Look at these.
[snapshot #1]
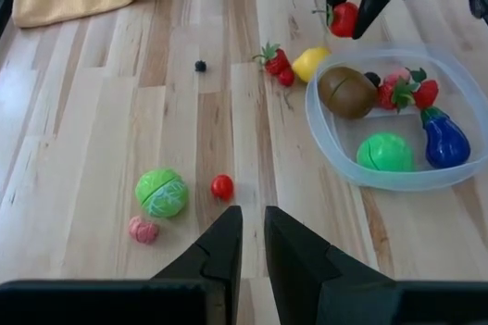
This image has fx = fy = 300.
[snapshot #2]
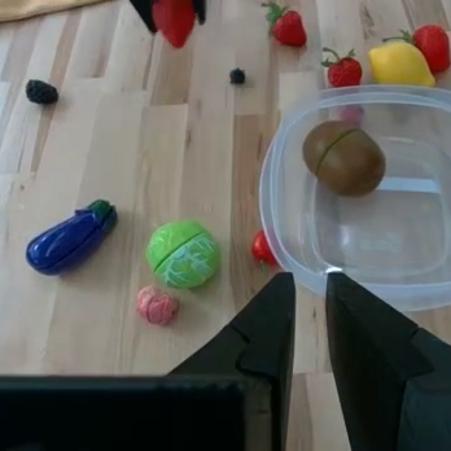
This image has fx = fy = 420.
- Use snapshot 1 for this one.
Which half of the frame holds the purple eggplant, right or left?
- right
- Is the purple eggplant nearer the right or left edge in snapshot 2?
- left
